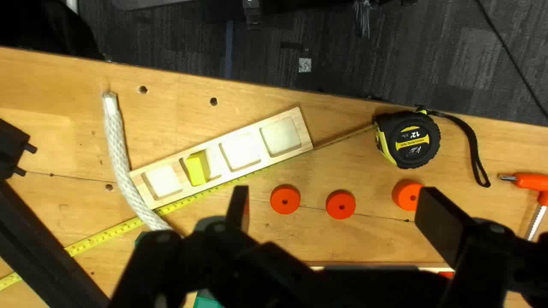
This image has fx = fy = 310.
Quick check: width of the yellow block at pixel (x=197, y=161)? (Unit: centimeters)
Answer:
2.3 cm
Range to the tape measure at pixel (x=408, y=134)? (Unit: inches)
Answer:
13.2 in
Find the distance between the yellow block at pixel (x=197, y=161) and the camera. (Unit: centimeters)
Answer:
34.7 cm
